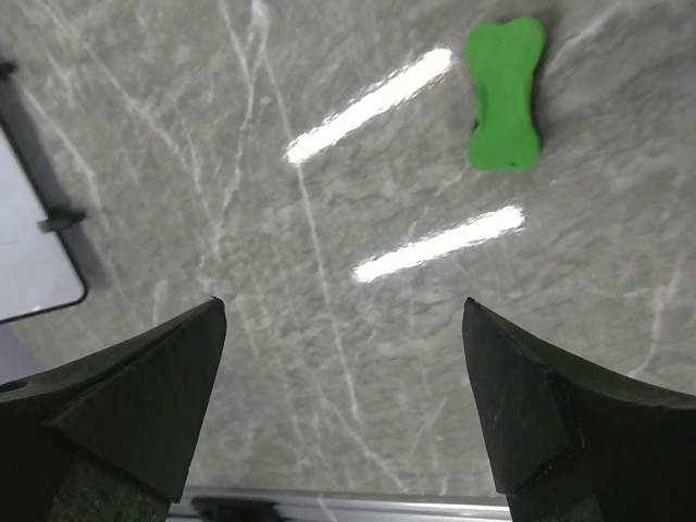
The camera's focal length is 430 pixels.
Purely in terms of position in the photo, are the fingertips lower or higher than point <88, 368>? higher
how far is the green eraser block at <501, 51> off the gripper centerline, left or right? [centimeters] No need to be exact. 7 right
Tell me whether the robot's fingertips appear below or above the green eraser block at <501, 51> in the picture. below
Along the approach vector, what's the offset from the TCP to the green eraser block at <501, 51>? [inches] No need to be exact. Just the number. 5
